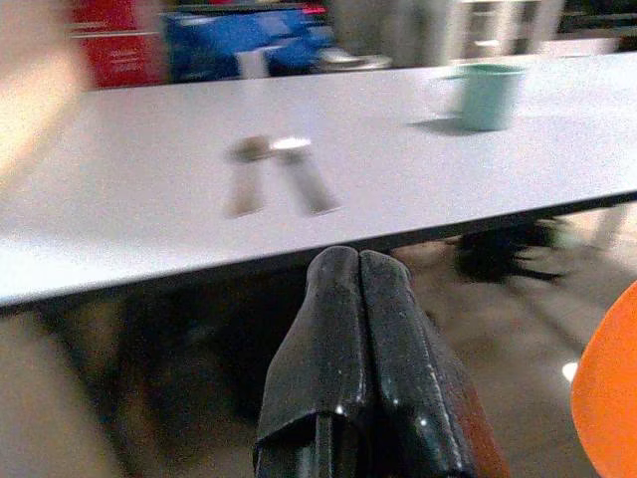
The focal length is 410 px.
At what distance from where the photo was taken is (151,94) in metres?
0.768

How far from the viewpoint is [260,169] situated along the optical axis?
17.83 inches

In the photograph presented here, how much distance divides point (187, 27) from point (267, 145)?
558 millimetres

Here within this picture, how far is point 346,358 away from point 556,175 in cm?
47.1

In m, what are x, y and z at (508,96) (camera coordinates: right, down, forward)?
(0.256, -0.196, 0.559)

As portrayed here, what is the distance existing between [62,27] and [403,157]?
724 millimetres

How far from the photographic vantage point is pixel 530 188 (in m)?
0.417

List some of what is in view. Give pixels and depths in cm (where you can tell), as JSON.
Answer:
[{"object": "blurred cutlery", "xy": [248, 183], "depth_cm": 42.4}, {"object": "green cup", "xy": [487, 94]}]

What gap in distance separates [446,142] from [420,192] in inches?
6.09

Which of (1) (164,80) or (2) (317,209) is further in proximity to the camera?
(1) (164,80)

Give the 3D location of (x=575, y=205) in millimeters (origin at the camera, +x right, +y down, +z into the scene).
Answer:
(248, -32, 397)

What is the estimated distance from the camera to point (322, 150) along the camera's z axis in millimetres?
500

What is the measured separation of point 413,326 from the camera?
0.220 ft

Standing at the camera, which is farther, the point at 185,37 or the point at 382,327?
the point at 185,37

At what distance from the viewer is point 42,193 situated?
406mm

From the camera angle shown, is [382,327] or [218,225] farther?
[218,225]

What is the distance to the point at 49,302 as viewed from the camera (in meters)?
0.277

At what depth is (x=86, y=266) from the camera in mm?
306
